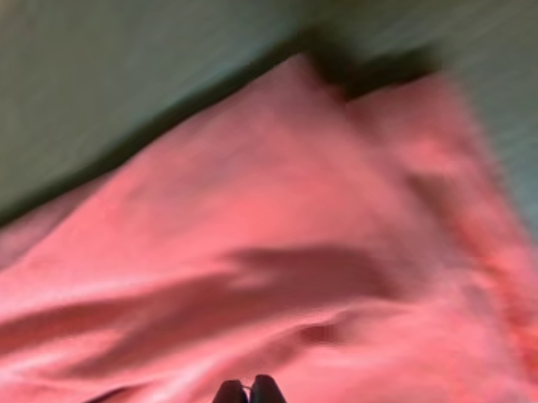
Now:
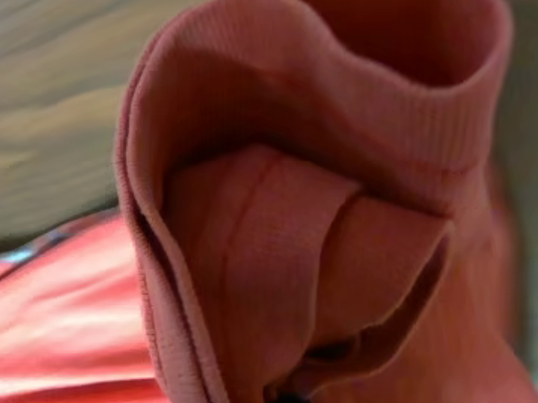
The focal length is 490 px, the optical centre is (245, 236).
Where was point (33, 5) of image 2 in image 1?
out of view
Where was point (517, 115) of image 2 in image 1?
out of view
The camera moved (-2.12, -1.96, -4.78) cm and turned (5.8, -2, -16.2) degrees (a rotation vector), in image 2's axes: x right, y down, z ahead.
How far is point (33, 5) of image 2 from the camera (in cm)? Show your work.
Same point in image 1: out of view, so can't triangulate
Depth by eye: about 21.4 cm
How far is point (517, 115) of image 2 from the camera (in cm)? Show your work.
Same point in image 1: out of view, so can't triangulate
Depth by eye: about 16.5 cm
